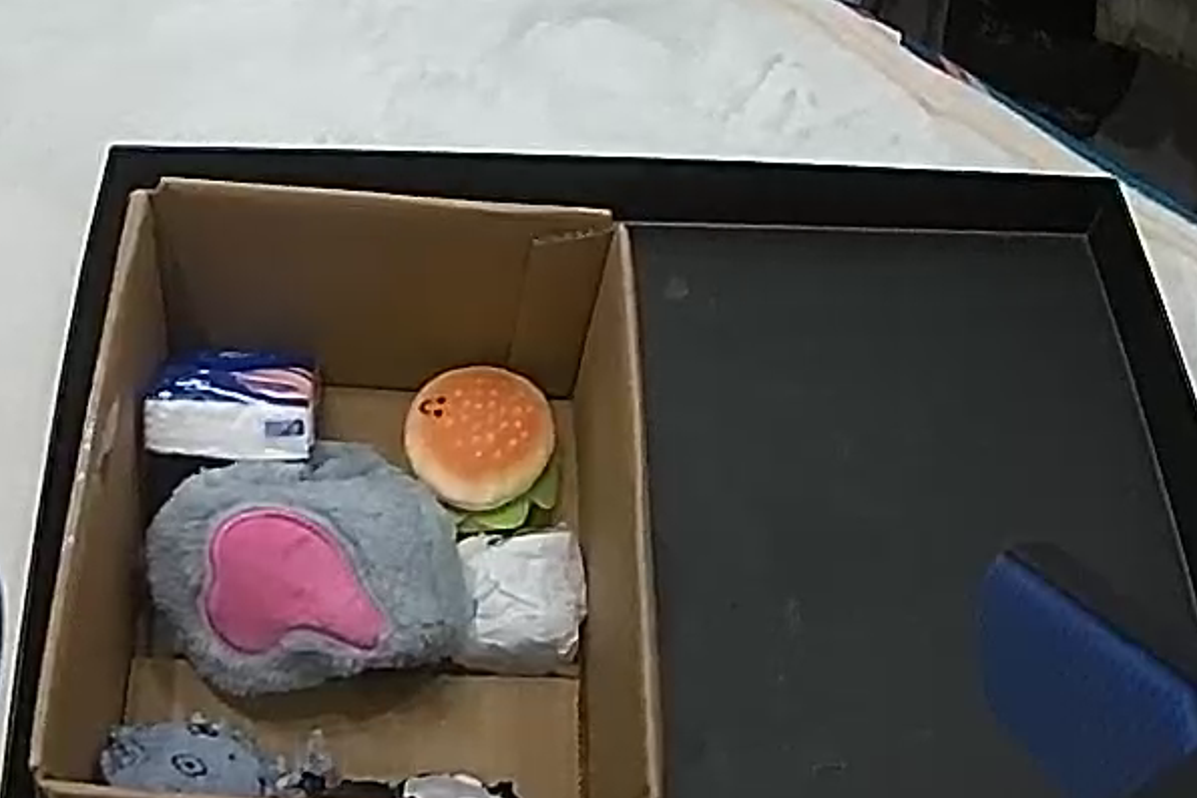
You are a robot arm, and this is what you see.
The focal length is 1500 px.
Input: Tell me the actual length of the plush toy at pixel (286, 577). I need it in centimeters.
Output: About 9.0 centimeters.
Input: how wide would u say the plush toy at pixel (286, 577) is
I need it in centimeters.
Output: About 6.3 centimeters.
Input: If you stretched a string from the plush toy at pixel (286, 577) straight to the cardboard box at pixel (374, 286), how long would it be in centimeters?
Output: About 11.6 centimeters.
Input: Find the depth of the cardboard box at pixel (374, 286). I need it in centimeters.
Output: About 49.2 centimeters.
